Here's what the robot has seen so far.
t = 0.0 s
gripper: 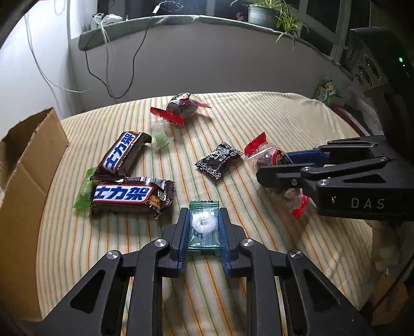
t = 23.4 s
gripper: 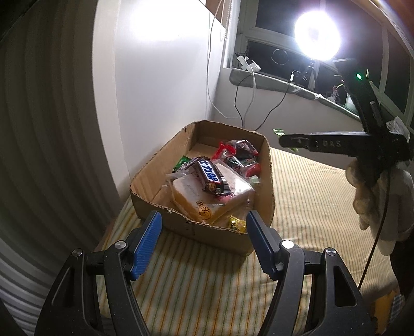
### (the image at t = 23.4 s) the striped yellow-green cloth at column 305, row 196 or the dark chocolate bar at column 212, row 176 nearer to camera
dark chocolate bar

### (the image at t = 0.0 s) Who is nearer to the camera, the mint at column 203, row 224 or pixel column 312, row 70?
mint at column 203, row 224

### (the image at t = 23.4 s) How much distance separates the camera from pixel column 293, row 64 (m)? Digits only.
1.044

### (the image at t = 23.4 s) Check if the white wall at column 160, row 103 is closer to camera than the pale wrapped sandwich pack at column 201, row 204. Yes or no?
No

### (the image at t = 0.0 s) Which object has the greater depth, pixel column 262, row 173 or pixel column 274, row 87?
pixel column 274, row 87

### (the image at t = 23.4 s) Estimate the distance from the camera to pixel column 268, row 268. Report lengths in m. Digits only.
0.065

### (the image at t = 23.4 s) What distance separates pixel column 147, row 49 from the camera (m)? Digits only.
0.174

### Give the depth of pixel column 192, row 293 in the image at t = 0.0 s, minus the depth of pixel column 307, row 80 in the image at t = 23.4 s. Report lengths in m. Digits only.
-0.517

